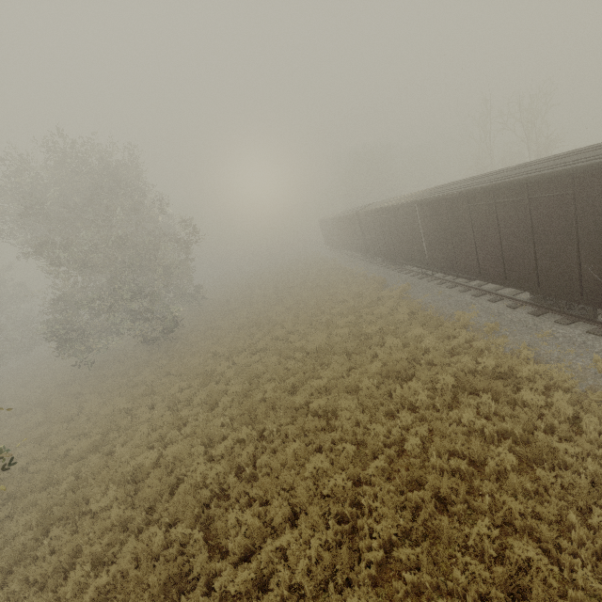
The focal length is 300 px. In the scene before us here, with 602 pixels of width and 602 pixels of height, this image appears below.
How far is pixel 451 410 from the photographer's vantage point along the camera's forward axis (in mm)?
8609

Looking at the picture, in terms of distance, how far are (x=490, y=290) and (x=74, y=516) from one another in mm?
17048

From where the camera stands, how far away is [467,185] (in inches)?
455

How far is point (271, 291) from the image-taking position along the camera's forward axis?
31344 mm

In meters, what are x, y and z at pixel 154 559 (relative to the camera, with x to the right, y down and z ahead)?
(-3.39, 5.99, 6.98)

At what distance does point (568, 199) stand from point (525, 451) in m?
6.28

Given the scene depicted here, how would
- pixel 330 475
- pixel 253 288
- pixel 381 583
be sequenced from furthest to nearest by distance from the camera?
pixel 253 288 → pixel 330 475 → pixel 381 583

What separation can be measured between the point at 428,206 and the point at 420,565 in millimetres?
13135

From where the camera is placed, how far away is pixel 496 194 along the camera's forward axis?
9.90 m

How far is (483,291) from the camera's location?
1373 cm

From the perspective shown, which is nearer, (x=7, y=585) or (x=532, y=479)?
(x=532, y=479)

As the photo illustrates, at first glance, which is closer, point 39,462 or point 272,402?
point 272,402

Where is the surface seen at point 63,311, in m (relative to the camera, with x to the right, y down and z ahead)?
(-18.01, 0.82, 22.83)

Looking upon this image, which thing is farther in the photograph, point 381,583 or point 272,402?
point 272,402

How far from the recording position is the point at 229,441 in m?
9.48

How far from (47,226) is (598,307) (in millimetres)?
27691

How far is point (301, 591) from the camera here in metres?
5.37

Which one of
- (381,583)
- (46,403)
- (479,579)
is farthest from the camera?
(46,403)

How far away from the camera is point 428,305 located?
15.1m

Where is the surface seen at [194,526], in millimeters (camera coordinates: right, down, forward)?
(-2585, 5455, 7289)
